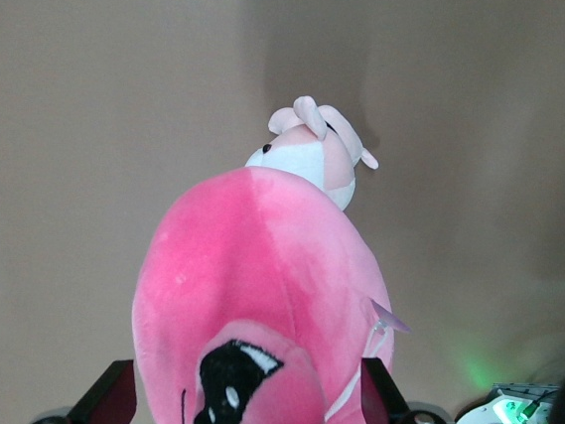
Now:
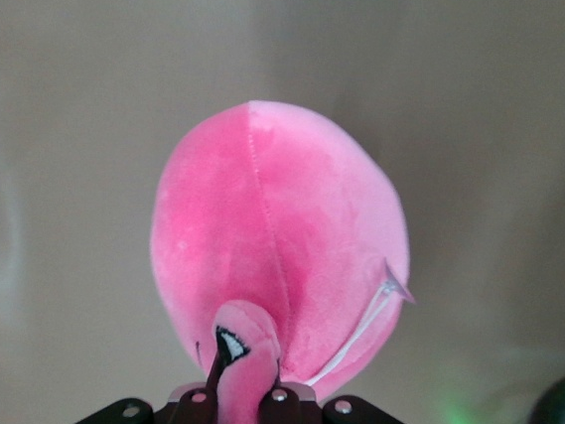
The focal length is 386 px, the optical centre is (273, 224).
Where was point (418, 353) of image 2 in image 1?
[428, 293]
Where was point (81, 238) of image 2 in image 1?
[43, 178]
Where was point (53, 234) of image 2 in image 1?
[12, 175]
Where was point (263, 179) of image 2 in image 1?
moved
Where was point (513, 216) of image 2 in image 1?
[528, 122]
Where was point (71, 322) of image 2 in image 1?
[46, 276]
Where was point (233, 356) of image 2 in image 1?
on the gripper
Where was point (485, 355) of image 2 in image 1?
[503, 292]
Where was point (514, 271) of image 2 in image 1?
[532, 189]
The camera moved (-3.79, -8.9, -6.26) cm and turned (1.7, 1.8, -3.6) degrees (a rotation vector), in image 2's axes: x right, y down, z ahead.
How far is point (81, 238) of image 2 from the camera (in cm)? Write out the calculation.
Same point in image 1: (43, 178)
Lens distortion: small
With the camera's turn undone = (43, 178) rotated by (-1.7, -1.8, 3.6) degrees = (30, 174)
Shift in y = 174 - 238 = -64 px
Pixels from centre = 174 - 224 = -50 px
Depth = (focal length * move down - pixels from centre * move ahead) / shift = (386 * (-8.9) - (-50) * (-6.26)) / (-64) = (-3435.4 - 313) / (-64) = -3748.4 / (-64) = 58.6 cm
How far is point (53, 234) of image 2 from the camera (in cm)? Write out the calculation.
Same point in image 1: (12, 175)
Lens distortion: small
With the camera's turn undone = (12, 175) rotated by (-1.7, -1.8, 3.6) degrees = (-2, 169)
Shift in y = 169 - 234 = -65 px
Pixels from centre = 169 - 224 = -55 px
Depth = (focal length * move down - pixels from centre * move ahead) / shift = (386 * (-8.9) - (-55) * (-6.26)) / (-65) = (-3435.4 - 344.3) / (-65) = -3779.7 / (-65) = 58.1 cm
